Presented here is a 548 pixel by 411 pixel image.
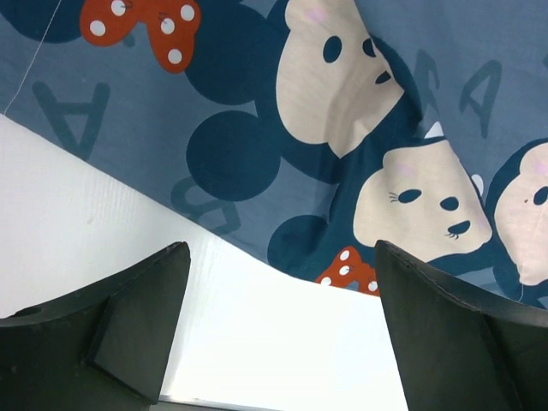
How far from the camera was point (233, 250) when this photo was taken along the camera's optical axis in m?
0.28

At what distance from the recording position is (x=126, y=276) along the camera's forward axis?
102 mm

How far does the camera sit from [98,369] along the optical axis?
7.7 centimetres

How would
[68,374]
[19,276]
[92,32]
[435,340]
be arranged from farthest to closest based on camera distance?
1. [19,276]
2. [92,32]
3. [435,340]
4. [68,374]

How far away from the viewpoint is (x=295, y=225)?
284 mm

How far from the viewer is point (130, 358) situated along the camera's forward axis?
0.305 ft

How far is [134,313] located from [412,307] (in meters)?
0.08

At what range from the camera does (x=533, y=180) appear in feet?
0.97

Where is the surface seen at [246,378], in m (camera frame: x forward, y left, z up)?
(0.324, 0.031, -0.168)

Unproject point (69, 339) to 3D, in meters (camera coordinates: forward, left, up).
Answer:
(0.067, 0.042, -0.027)

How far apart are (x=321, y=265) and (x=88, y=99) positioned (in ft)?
0.74

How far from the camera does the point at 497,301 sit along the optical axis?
0.265 ft

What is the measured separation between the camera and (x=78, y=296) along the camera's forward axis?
0.283ft

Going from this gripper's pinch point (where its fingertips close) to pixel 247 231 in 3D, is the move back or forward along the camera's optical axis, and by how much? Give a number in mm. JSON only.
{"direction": "forward", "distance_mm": 132}

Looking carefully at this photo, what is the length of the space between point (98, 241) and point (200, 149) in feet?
0.37

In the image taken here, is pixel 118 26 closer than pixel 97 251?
Yes

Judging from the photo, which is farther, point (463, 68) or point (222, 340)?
point (222, 340)

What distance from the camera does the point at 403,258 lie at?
0.12 meters

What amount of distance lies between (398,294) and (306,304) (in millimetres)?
201

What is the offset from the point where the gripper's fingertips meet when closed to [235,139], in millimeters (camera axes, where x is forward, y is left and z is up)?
(109, 34, 70)

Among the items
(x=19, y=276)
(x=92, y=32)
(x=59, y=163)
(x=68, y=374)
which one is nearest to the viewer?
(x=68, y=374)

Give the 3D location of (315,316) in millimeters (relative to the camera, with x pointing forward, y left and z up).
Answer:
(313, -35, -103)

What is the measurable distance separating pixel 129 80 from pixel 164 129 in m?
0.04

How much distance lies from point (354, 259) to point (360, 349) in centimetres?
10.0

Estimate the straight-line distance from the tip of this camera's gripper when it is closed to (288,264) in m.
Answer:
0.15

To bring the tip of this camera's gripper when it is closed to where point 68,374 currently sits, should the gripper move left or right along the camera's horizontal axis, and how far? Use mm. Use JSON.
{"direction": "left", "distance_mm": 43}

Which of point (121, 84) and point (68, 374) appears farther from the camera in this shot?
point (121, 84)
